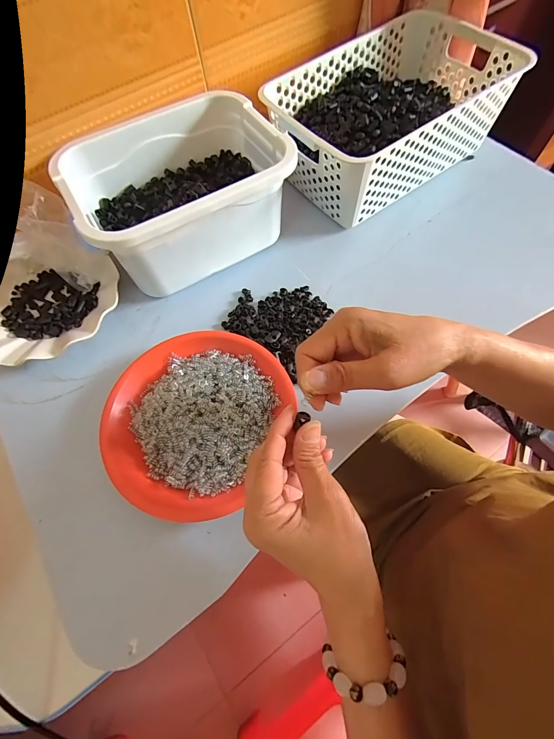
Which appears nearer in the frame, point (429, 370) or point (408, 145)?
point (429, 370)

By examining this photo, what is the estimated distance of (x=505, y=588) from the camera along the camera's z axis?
207mm

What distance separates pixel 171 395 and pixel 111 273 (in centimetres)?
21.5

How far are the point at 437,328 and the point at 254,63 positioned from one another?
46.5 cm

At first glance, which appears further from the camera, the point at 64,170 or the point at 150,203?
the point at 150,203

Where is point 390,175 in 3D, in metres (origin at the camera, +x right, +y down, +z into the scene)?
(0.143, -0.244, 0.416)

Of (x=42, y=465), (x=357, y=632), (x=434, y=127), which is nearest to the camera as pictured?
(x=357, y=632)

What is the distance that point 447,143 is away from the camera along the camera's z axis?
434mm

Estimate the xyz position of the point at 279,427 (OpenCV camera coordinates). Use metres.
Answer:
(0.002, 0.042, 0.238)

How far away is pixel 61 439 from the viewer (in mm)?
359

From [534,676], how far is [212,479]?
0.814 feet

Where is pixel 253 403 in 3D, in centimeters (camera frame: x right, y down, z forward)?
(-2.5, 3.6, 34.7)

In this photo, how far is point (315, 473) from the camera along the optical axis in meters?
0.23

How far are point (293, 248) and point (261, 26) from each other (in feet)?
0.89

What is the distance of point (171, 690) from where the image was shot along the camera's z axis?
29.81 inches

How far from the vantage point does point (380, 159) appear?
1.235ft

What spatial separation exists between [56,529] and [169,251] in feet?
1.01

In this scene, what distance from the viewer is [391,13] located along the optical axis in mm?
481

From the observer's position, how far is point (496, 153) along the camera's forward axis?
19.52 inches

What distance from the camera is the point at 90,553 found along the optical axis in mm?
309

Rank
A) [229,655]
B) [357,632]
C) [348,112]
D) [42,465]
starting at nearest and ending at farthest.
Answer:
1. [357,632]
2. [42,465]
3. [348,112]
4. [229,655]

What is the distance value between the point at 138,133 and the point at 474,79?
463 millimetres

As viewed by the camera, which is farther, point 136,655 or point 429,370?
point 136,655
